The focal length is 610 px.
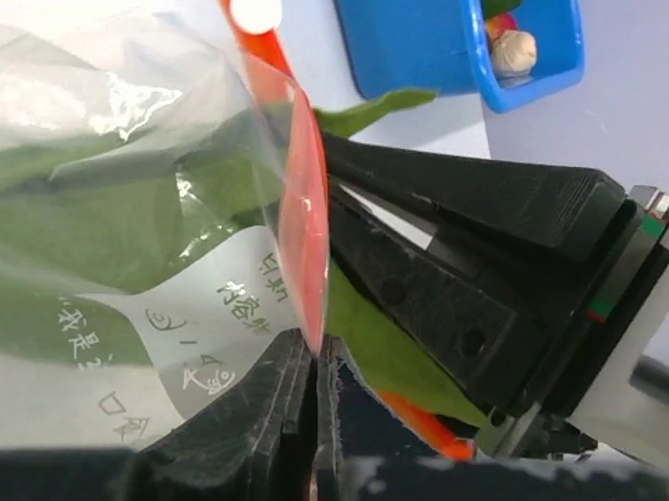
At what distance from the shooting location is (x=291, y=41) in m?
0.458

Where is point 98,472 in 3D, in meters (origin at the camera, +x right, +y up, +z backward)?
(-0.013, -0.012, -0.033)

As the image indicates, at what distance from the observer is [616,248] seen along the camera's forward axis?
0.482 feet

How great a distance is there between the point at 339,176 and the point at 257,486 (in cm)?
14.3

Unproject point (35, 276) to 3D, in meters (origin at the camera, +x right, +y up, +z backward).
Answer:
(-0.119, -0.010, -0.239)

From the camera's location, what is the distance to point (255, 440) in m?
0.082

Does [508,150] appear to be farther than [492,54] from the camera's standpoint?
Yes

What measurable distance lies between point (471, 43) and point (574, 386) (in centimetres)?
32.9

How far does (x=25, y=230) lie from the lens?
0.240 meters

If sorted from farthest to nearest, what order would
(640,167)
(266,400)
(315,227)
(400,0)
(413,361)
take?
(640,167)
(400,0)
(413,361)
(315,227)
(266,400)

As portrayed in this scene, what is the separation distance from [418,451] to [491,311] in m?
0.081

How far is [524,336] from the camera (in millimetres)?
147

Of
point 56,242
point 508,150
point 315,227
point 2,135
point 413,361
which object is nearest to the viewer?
point 315,227

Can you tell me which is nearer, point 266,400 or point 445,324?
point 266,400

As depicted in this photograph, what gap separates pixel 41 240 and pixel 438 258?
160mm

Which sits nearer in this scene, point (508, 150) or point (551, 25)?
point (551, 25)

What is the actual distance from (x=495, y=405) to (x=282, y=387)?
0.068 metres

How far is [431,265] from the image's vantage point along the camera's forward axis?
0.558 ft

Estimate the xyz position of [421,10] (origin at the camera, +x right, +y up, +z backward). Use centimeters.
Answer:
(6.4, 17.6, -45.0)

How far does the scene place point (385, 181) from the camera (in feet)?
0.609

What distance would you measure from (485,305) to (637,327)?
3.7 cm

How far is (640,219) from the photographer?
0.479 ft

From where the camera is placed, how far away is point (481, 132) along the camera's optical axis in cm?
73.7
